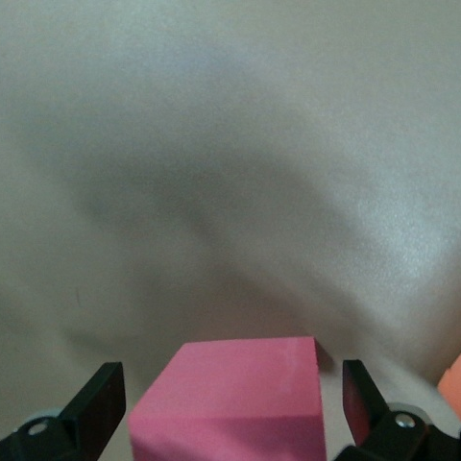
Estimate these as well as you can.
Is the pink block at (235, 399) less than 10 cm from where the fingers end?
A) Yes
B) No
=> A
